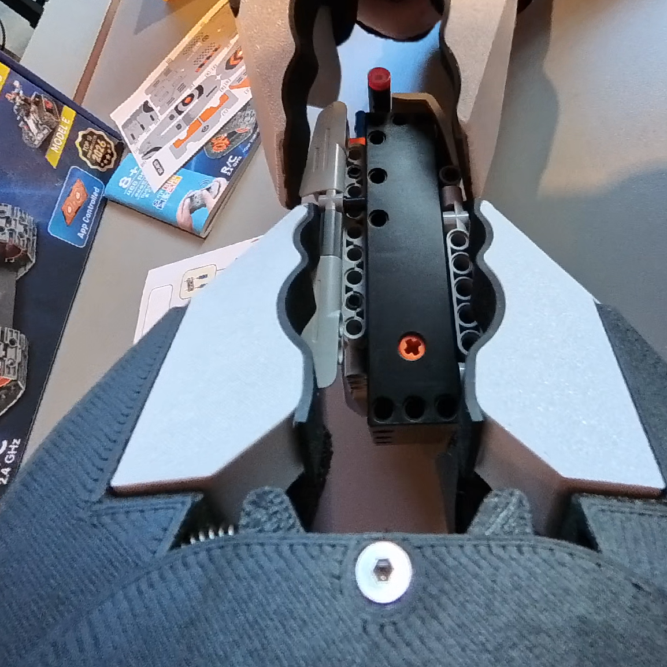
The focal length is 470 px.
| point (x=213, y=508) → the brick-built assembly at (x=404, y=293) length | 77 millimetres. |
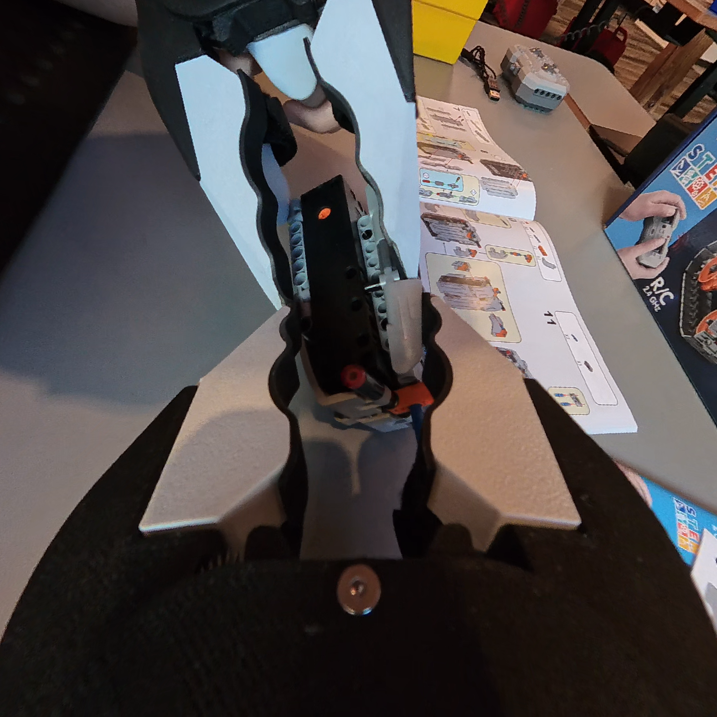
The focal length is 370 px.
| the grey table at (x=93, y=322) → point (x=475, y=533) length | 187 millimetres. |
